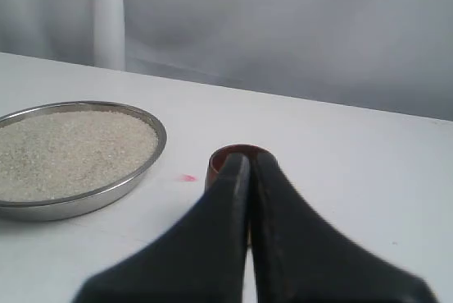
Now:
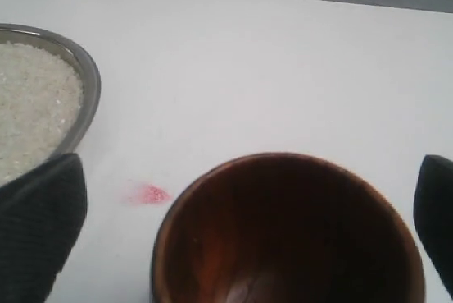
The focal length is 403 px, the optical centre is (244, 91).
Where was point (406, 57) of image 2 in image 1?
[315, 127]
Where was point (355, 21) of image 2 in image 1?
[292, 108]
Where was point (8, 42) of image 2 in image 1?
[110, 111]
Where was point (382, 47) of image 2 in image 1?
[304, 122]
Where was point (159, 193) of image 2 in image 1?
[191, 178]
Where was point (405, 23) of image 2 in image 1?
[319, 110]
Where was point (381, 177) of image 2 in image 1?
[290, 175]
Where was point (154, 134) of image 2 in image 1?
[185, 156]
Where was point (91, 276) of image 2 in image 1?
[167, 202]
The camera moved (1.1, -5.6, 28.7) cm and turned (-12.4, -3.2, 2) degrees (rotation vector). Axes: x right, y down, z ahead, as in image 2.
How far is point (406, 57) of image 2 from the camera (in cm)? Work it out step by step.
Match in image 1: (315, 127)
Lens distortion: small
Corrected for the turn = (315, 127) rotated by (12.4, 3.2, -2) degrees = (339, 36)
Parallax in x = 339 - 406 = -67 px
Pixels from centre = 339 - 244 = 95 px
Depth = (focal length * move right - pixels from centre * move ahead) / parallax = (403 * 1.1 - 95 * 28.7) / (-67) = (443.3 - 2726.5) / (-67) = -2283.2 / (-67) = 34.1 cm
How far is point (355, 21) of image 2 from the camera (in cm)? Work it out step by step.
Match in image 1: (292, 108)
Lens distortion: small
Corrected for the turn = (292, 108) rotated by (12.4, 3.2, -2) degrees = (315, 18)
Parallax in x = 315 - 355 = -40 px
Pixels from centre = 315 - 244 = 71 px
Depth = (focal length * move right - pixels from centre * move ahead) / parallax = (403 * 1.1 - 71 * 28.7) / (-40) = (443.3 - 2037.7) / (-40) = -1594.4 / (-40) = 39.9 cm
